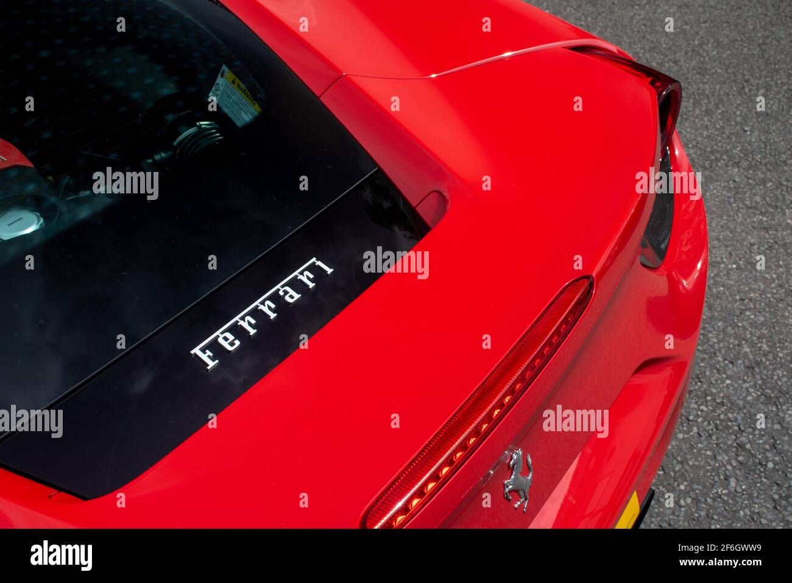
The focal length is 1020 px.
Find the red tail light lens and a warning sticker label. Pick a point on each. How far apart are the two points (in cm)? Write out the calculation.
Red tail light lens: pixel (478, 410), depth ≈ 99.2 cm
Warning sticker label: pixel (234, 97), depth ≈ 121.3 cm
Gap across the image ≈ 44.0 cm
Depth gap = 121.3 - 99.2 = 22.1 cm
Straight-line distance = √(gap across the image² + depth gap²) = √(44.0² + 22.1²) = 49.2 cm
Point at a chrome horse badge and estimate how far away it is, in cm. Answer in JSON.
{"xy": [519, 480], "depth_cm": 103.7}
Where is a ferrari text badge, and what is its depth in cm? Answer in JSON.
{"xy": [255, 309], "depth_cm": 107.0}
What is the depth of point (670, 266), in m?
1.27
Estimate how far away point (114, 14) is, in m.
1.27
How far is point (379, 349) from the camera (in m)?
1.01
